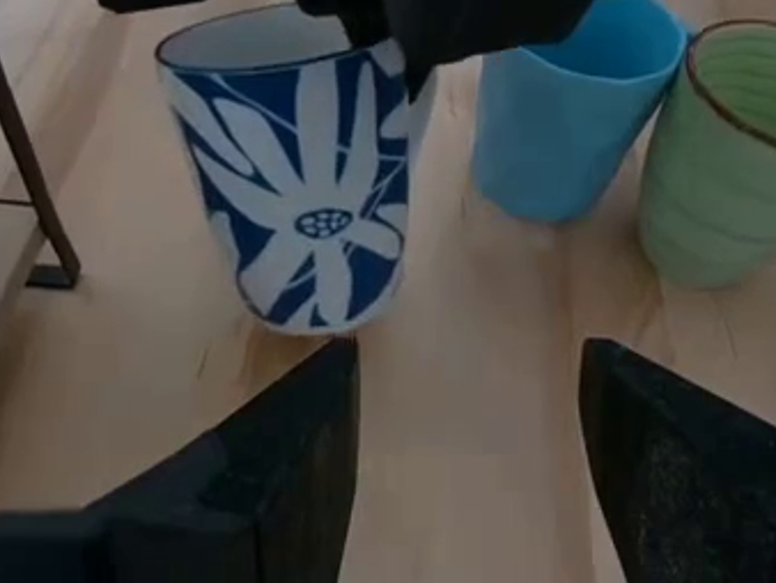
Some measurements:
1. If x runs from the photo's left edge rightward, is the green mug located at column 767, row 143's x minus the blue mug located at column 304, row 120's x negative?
no
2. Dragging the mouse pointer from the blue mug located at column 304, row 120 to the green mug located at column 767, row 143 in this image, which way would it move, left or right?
right
